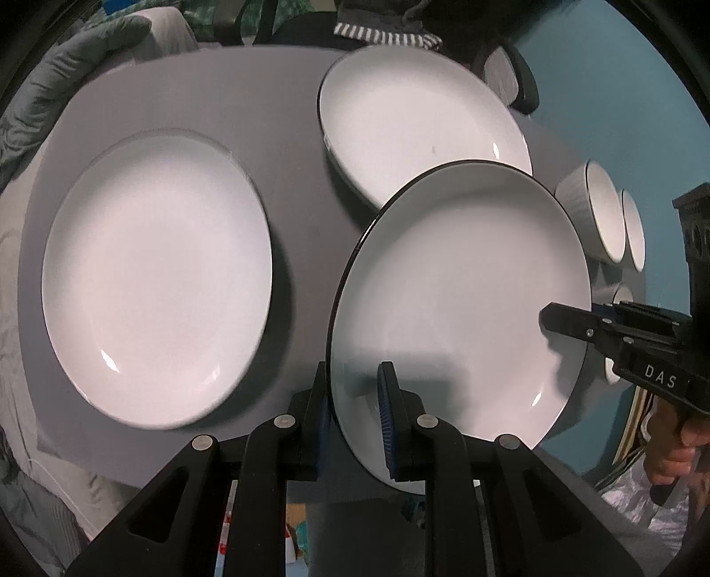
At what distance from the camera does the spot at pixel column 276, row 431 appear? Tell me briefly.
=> I'd say 7.1 centimeters.
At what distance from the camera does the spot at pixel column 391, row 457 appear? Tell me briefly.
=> I'd say 6.8 centimeters.
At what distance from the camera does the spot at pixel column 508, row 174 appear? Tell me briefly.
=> I'd say 11.0 centimeters.
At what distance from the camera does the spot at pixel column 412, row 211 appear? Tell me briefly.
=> I'd say 11.5 centimeters.
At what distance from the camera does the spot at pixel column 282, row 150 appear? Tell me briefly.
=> I'd say 16.6 centimeters.
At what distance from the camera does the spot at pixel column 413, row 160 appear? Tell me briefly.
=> I'd say 18.2 centimeters.
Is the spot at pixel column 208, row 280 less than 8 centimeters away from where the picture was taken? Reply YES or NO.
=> NO
